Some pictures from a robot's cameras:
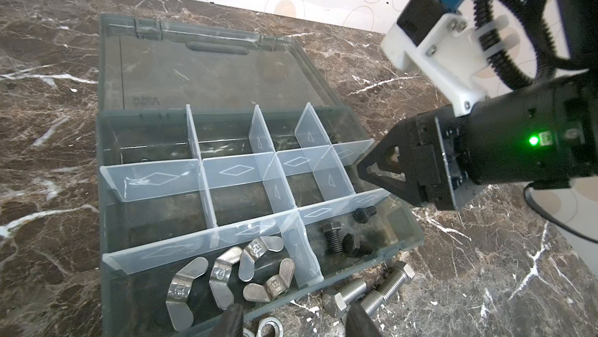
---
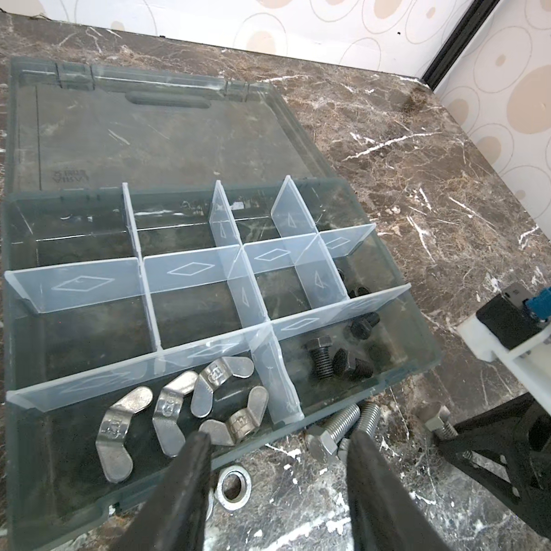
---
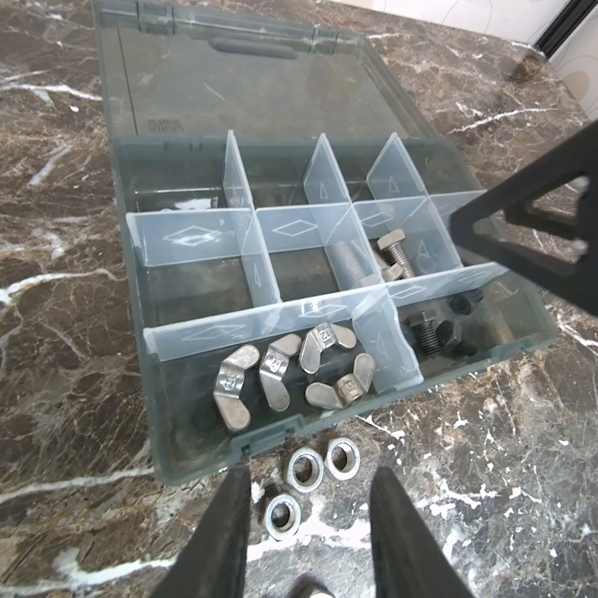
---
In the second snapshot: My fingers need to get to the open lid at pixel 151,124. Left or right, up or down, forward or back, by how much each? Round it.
In the tool frame, the open lid at pixel 151,124 is offset from the fingertips by 14 centimeters to the left, 7 centimeters up and 32 centimeters forward.
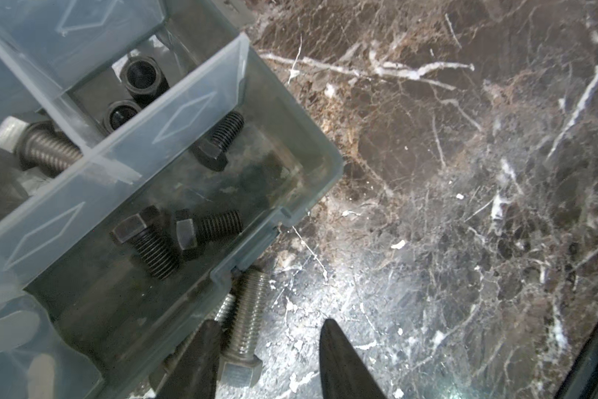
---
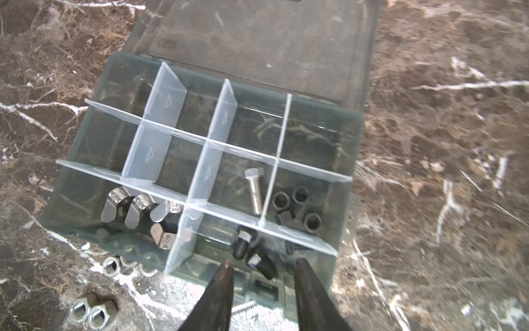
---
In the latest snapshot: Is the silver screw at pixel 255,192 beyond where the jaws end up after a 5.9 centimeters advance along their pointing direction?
yes
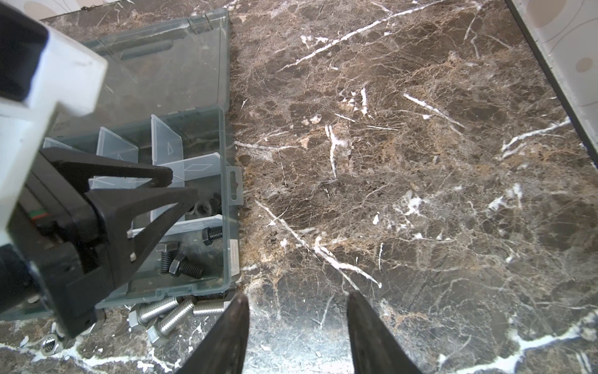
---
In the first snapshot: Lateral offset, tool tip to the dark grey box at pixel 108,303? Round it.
For the fingers to line up with the dark grey box at pixel 108,303, the hand should shift 12 centimeters to the left.
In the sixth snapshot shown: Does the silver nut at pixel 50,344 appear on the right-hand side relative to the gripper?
no
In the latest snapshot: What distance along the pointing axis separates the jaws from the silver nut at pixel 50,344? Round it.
Depth-wise, along the approach, the silver nut at pixel 50,344 lies in front of the fingers by 8 centimeters.
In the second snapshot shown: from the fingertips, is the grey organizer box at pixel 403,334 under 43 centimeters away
yes
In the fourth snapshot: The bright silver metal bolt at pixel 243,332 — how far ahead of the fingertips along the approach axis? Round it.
The remaining forward travel before the fingers are even with the bright silver metal bolt at pixel 243,332 is 2 centimeters.
